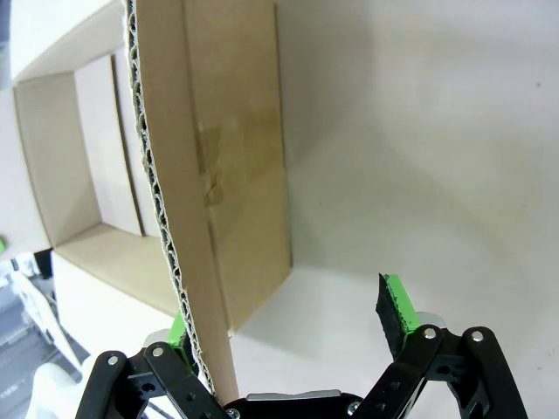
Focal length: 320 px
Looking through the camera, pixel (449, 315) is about 23.8 cm away.
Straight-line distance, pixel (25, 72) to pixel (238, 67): 30.5 cm.
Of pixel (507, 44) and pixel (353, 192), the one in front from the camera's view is pixel (507, 44).
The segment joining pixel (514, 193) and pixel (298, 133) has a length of 17.4 cm.
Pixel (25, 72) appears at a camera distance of 26.6 cm.
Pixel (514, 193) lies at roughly 18.1 cm from the camera.
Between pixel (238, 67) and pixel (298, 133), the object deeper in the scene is pixel (298, 133).
